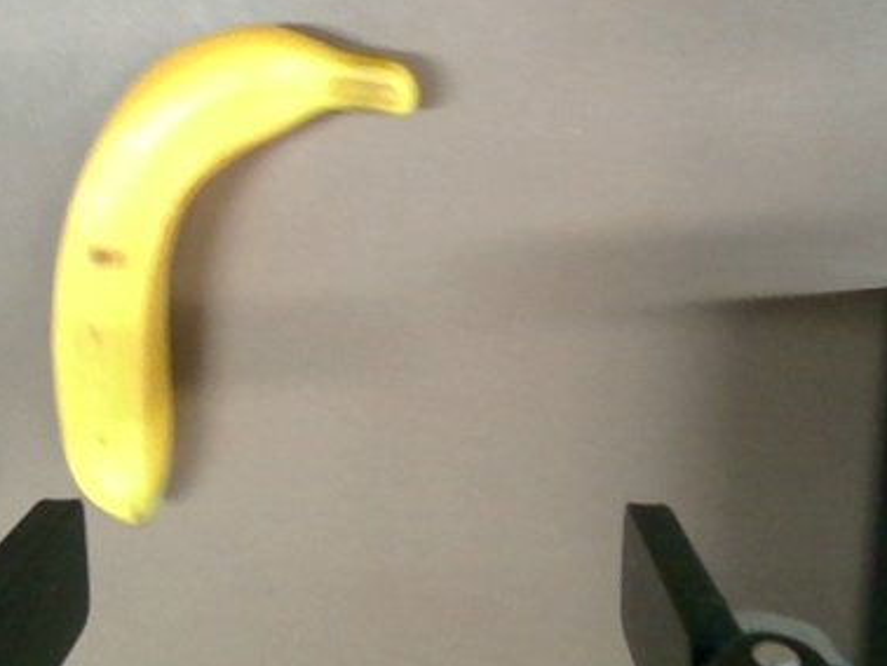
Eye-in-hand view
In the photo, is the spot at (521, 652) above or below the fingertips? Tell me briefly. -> In the photo, the spot at (521, 652) is below the fingertips.
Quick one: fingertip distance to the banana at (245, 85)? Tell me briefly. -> Right now, the banana at (245, 85) is 15.3 cm from the gripper tips.
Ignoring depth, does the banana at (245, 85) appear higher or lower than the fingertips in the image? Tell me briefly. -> In the image, the banana at (245, 85) appears higher than the fingertips.
